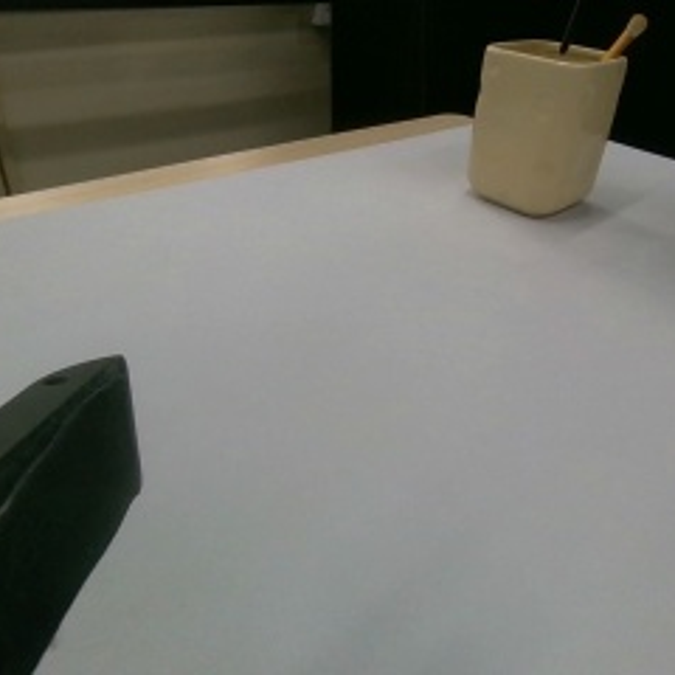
will need to grip the cream cup, how wide is it
a: 1.8 inches
b: 3.8 inches
b
Please estimate how far the cream cup @ (544, 127) lies from the wooden stick @ (625, 35).
a: 0.5 inches
b: 3.7 inches
c: 1.8 inches
d: 0.9 inches
b
Camera distance of the wooden stick?
a: 11.1 inches
b: 17.0 inches
c: 26.0 inches
d: 7.3 inches
b
